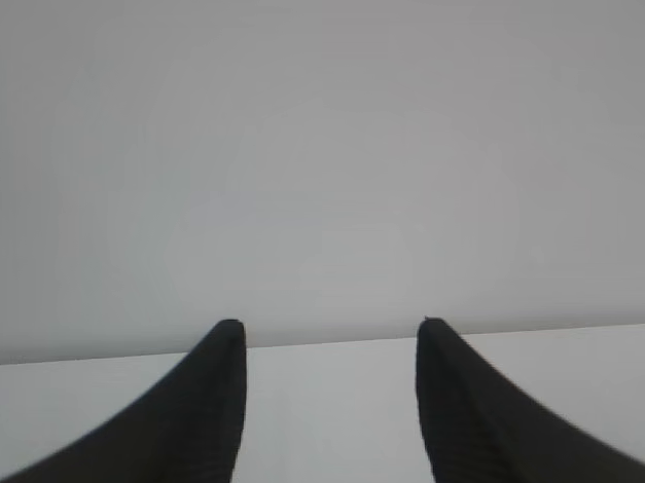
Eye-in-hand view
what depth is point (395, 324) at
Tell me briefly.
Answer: Looking through the camera, point (395, 324) is about 0.513 m away.
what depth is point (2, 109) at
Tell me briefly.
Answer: Looking through the camera, point (2, 109) is about 0.379 m away.
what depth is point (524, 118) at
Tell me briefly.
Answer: Looking through the camera, point (524, 118) is about 0.404 m away.
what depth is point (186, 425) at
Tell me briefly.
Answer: Looking through the camera, point (186, 425) is about 0.076 m away.
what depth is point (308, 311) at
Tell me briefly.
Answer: Looking through the camera, point (308, 311) is about 0.500 m away.
